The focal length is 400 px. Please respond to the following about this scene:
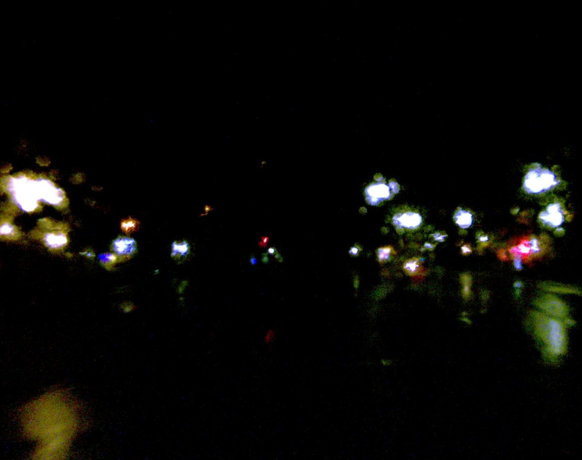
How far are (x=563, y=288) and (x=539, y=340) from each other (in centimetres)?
1293

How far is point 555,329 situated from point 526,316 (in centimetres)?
214

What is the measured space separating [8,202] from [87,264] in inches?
1153

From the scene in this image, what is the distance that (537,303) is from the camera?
1209cm

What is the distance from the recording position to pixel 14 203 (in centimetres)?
1556

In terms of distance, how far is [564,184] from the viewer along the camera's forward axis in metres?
57.9

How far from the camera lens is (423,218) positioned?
15517 millimetres

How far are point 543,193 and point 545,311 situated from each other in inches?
2045

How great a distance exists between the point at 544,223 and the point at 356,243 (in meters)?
32.3

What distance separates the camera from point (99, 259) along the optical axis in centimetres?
3703

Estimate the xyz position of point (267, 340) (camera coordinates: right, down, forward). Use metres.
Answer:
(-0.47, 2.37, 8.72)

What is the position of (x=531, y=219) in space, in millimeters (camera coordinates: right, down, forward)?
(36680, -1766, 56770)

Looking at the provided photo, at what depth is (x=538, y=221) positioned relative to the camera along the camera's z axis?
60.3 m

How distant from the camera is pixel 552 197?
53.7m

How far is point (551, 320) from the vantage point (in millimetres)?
8889

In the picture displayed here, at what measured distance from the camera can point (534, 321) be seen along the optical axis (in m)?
8.88

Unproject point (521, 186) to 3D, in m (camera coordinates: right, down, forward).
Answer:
(39.89, -7.67, 65.18)
